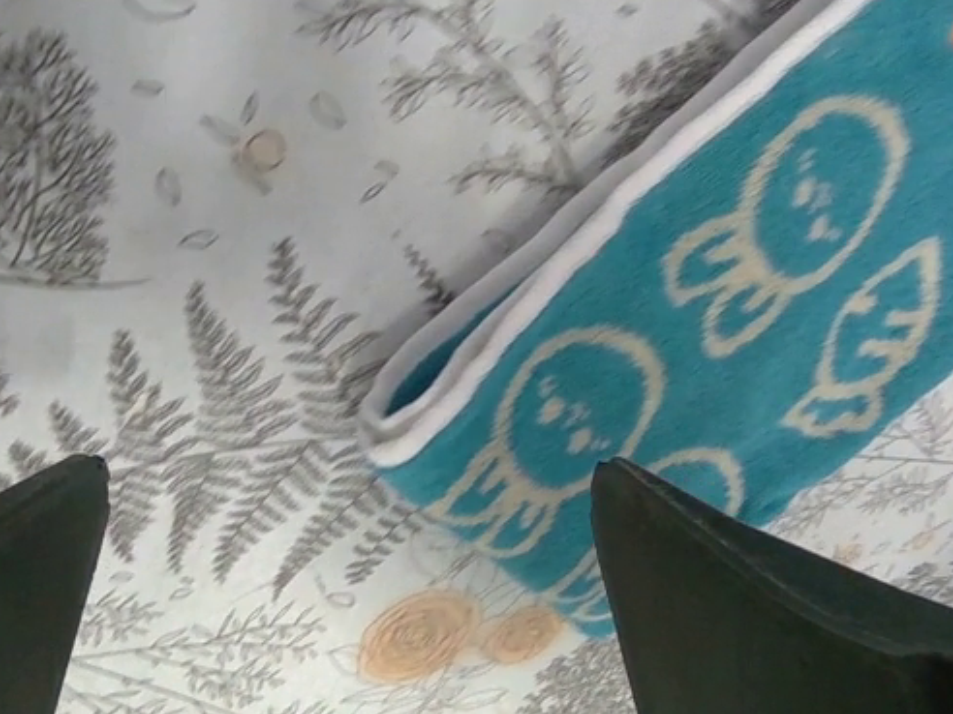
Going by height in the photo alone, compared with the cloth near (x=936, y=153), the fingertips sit lower.
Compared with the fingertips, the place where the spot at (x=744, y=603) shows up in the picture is lower.
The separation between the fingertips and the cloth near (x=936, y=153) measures 16.8 cm.
